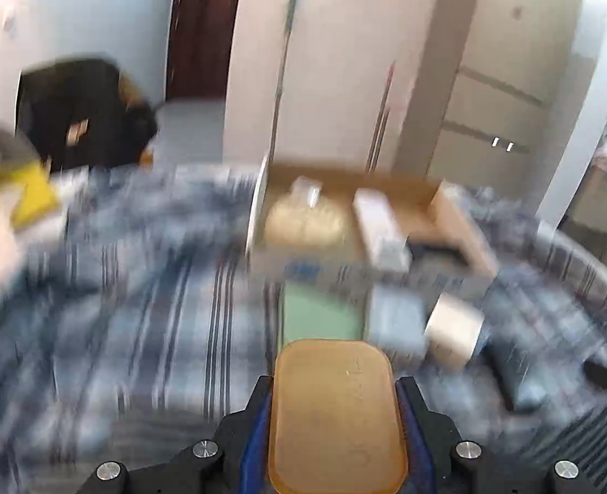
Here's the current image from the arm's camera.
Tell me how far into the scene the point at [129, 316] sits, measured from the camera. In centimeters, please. 24.8
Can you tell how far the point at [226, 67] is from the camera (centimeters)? 373.2
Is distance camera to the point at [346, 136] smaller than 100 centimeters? no
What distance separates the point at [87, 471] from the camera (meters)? 0.132
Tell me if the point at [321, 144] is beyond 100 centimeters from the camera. yes
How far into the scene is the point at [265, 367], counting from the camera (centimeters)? 22.8
